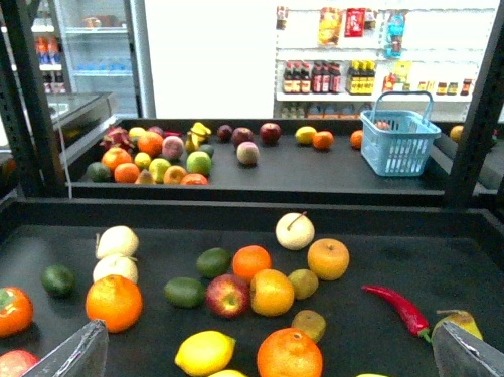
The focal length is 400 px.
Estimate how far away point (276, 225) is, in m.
1.071
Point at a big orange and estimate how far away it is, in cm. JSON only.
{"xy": [289, 357], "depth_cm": 57.5}
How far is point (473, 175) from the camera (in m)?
0.986
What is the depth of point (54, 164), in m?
1.039
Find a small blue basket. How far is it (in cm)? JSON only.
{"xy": [396, 151], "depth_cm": 153.6}
